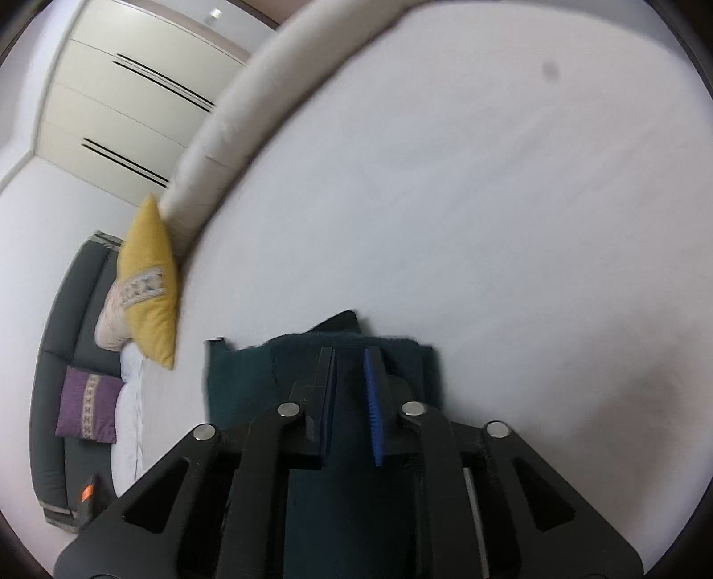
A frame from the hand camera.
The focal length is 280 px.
Does pixel x=387, y=415 lie beyond 0.03 m of the camera?

Yep.

Pixel x=252, y=497 — depth? Reply in plain English.

0.042 m or so.

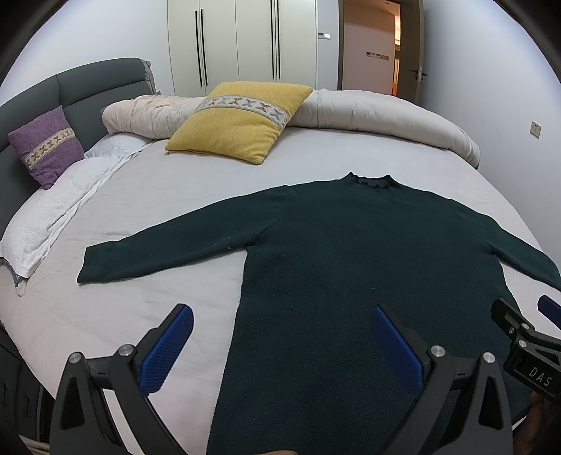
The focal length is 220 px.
Does pixel x=112, y=194 lie beyond 1 m of the camera?

Nope.

Pixel x=221, y=145 — depth? Reply in plain English.

0.556 m or so.

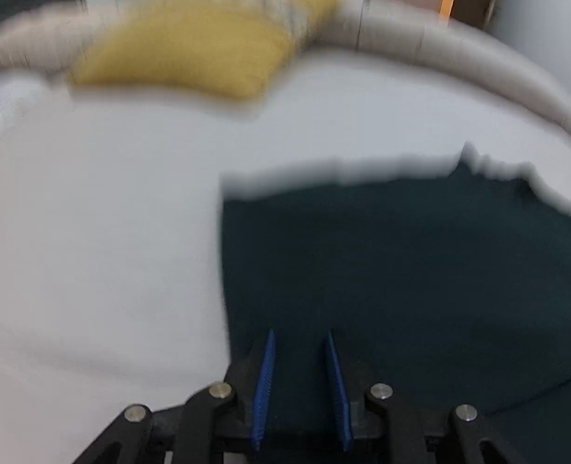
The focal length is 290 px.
Does pixel x=449, y=339 lie beyond 0.053 m of the camera?

Yep.

Pixel x=485, y=364 — depth? Reply in plain English.

0.107 m or so.

